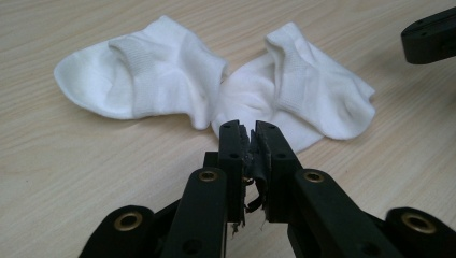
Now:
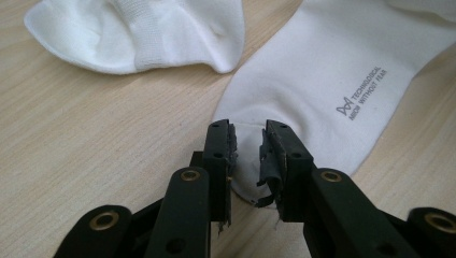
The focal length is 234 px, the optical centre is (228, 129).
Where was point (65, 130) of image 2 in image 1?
hidden
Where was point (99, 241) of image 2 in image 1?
on the gripper
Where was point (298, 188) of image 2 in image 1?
on the gripper
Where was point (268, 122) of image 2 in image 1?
on the gripper
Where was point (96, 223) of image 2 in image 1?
on the gripper
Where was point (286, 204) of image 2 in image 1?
on the gripper
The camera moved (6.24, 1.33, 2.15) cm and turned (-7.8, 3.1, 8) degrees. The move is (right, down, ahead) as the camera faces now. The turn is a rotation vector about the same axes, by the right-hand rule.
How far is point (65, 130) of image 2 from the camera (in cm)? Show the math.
Same point in image 1: hidden, so can't triangulate
Depth by eye ≈ 11.7 cm
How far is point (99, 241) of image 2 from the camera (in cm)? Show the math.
Same point in image 1: it moves with the camera, so can't triangulate
Depth by eye ≈ 5.1 cm
